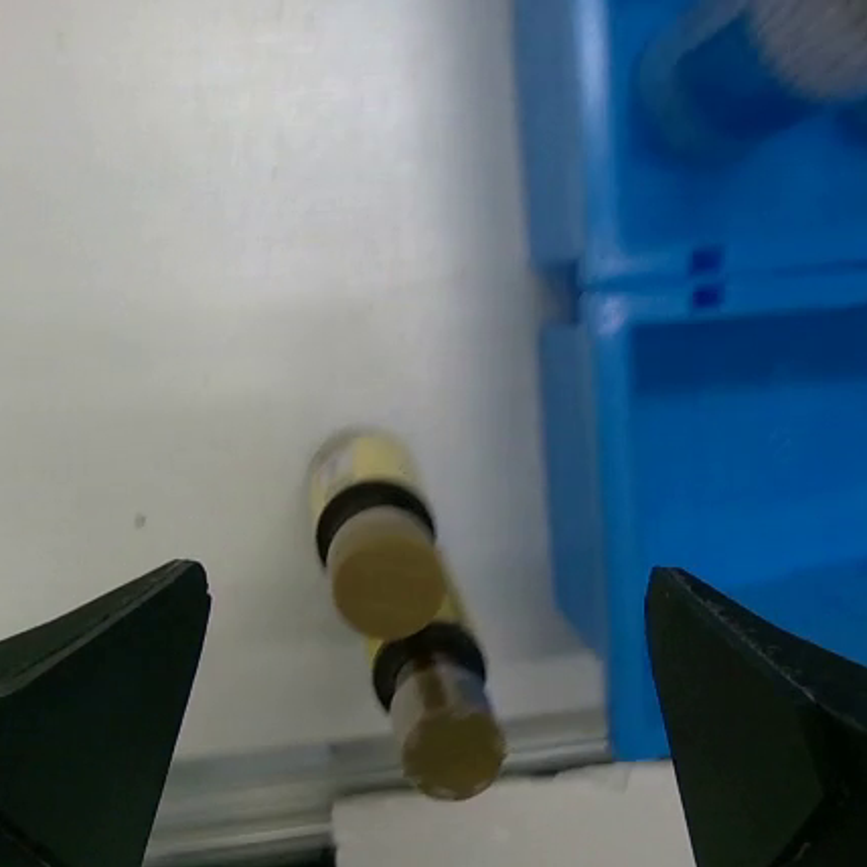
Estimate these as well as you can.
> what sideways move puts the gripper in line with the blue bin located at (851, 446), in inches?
7.6 inches to the right.
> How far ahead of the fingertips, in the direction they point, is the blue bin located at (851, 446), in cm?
17.5 centimetres.
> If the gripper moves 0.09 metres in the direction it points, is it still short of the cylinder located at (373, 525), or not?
No.
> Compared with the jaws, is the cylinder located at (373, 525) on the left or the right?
Left.
